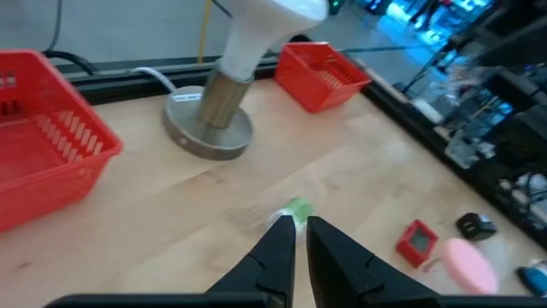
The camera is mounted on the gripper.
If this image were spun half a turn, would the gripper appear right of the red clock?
Yes
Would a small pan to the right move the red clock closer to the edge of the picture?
No
